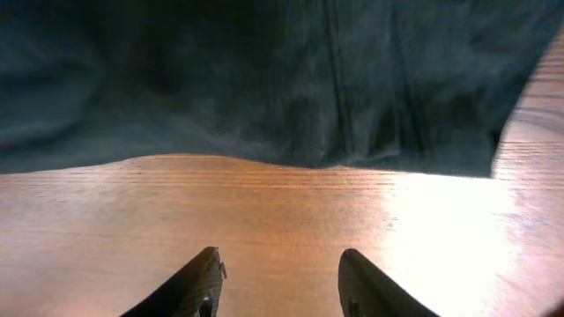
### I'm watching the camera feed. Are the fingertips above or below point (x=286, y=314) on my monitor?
above

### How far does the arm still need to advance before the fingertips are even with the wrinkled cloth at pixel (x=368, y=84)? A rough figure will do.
2 in

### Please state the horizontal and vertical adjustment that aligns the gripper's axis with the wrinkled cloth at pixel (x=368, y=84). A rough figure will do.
2 in to the right, then 2 in up

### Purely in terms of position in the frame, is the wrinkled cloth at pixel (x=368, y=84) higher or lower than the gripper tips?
higher

